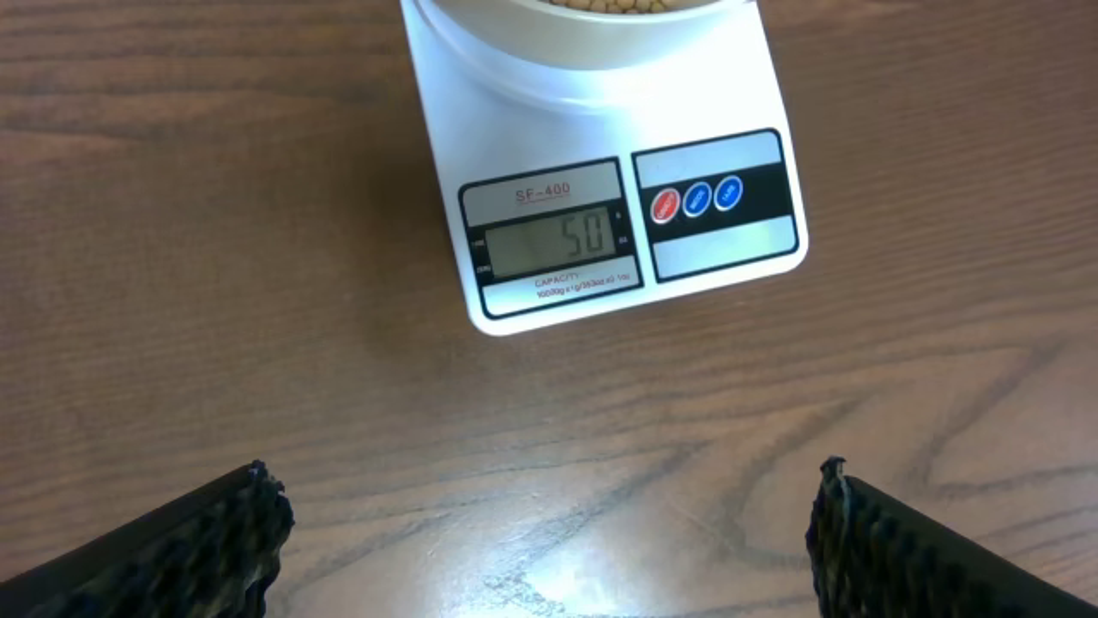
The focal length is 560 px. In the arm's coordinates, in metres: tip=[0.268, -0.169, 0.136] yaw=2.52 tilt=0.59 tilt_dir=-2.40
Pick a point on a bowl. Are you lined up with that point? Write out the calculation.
Bowl: pixel (555, 35)
Going straight down, the gripper lands at: (504, 428)
Gap right in the image ~ 0.007 m
Gap up in the image ~ 0.119 m
Image right, in the arm's axes = (cos(yaw), sin(yaw)) = (cos(2.52), sin(2.52)) = (-0.813, 0.582)
Image up, in the arm's axes = (-sin(yaw), cos(yaw)) = (-0.582, -0.813)
Move = gap right * image right + gap up * image up = 0.007 * (-0.813, 0.582) + 0.119 * (-0.582, -0.813) = (-0.075, -0.093) m
Target = tip + move = (0.268, -0.169) + (-0.075, -0.093) = (0.193, -0.262) m
Length of the move = sqrt((-0.075)**2 + (-0.093)**2) = 0.119 m
Lined up (within 0.02 m)? 0.119 >= 0.02, so no
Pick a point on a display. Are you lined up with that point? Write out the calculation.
Display: pixel (555, 241)
Going straight down, the gripper lands at: (504, 428)
Gap right in the image ~ 0.017 m
Gap up in the image ~ 0.076 m
Image right, in the arm's axes = (cos(yaw), sin(yaw)) = (cos(2.52), sin(2.52)) = (-0.813, 0.582)
Image up, in the arm's axes = (-sin(yaw), cos(yaw)) = (-0.582, -0.813)
Move = gap right * image right + gap up * image up = 0.017 * (-0.813, 0.582) + 0.076 * (-0.582, -0.813) = (-0.058, -0.052) m
Target = tip + move = (0.268, -0.169) + (-0.058, -0.052) = (0.210, -0.221) m
Length of the move = sqrt((-0.058)**2 + (-0.052)**2) = 0.078 m
Lined up (within 0.02 m)? 0.078 >= 0.02, so no
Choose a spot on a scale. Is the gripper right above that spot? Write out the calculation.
Scale: pixel (620, 182)
Going straight down, the gripper lands at: (504, 428)
Gap right in the image ~ 0.043 m
Gap up in the image ~ 0.101 m
Image right, in the arm's axes = (cos(yaw), sin(yaw)) = (cos(2.52), sin(2.52)) = (-0.813, 0.582)
Image up, in the arm's axes = (-sin(yaw), cos(yaw)) = (-0.582, -0.813)
Move = gap right * image right + gap up * image up = 0.043 * (-0.813, 0.582) + 0.101 * (-0.582, -0.813) = (-0.094, -0.057) m
Target = tip + move = (0.268, -0.169) + (-0.094, -0.057) = (0.174, -0.226) m
Length of the move = sqrt((-0.094)**2 + (-0.057)**2) = 0.110 m
Lined up (within 0.02 m)? 0.110 >= 0.02, so no
